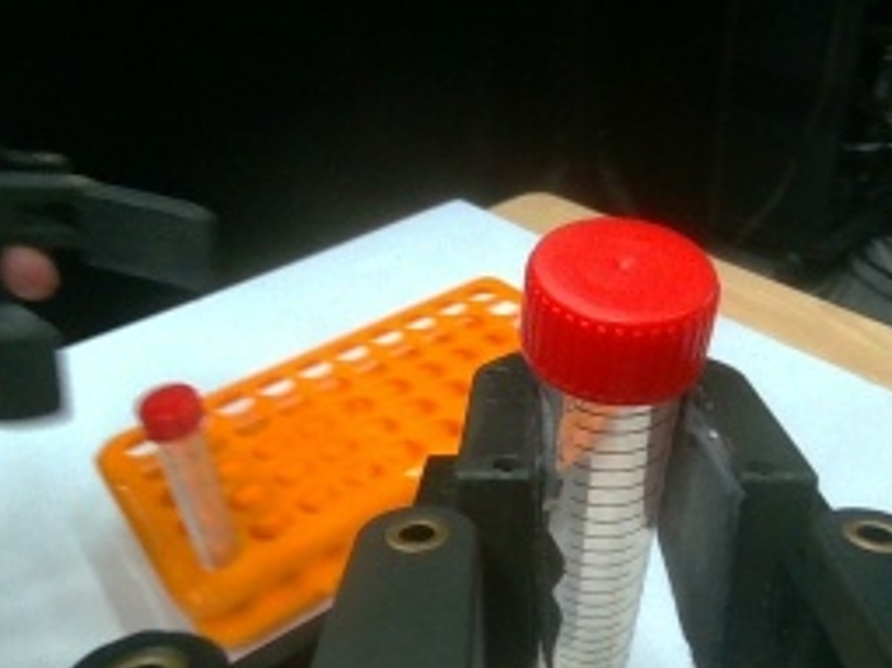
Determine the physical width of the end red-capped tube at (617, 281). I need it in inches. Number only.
0.7
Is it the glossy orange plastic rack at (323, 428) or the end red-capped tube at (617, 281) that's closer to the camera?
end red-capped tube
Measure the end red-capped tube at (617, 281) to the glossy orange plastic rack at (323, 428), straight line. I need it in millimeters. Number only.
322
